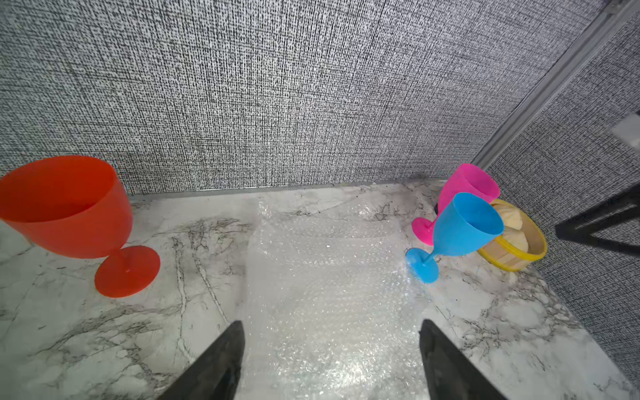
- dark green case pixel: no dark green case in this image
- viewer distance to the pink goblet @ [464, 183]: 40 centimetres
